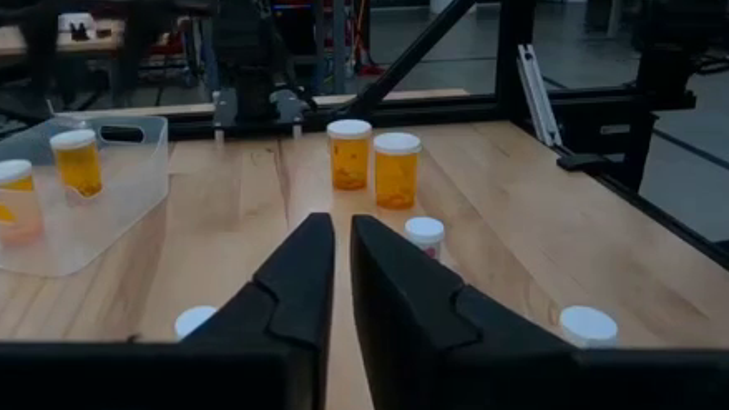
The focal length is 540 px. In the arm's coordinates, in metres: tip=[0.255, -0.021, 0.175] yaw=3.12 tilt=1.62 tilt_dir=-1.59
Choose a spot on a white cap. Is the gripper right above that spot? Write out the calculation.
White cap: at (590, 329)
Where the gripper would land: below the image
Gap right in the image ≈ 0.132 m
Gap up in the image ≈ 0.134 m
Image right, in the arm's axes = (cos(yaw), sin(yaw)) = (cos(3.12), sin(3.12)) = (-1.000, 0.022)
Image up, in the arm's axes = (-sin(yaw), cos(yaw)) = (-0.022, -1.000)
Move = gap right × image right + gap up × image up = 0.132 × (-1.000, 0.022) + 0.134 × (-0.022, -1.000) = (-0.135, -0.131) m
Target = tip + move = (0.255, -0.021) + (-0.135, -0.131) = (0.120, -0.152) m
Distance to move = √((-0.135)² + (-0.131)²) = 0.188 m
Lined up (within 0.02 m)? 0.188 ≥ 0.02, so no
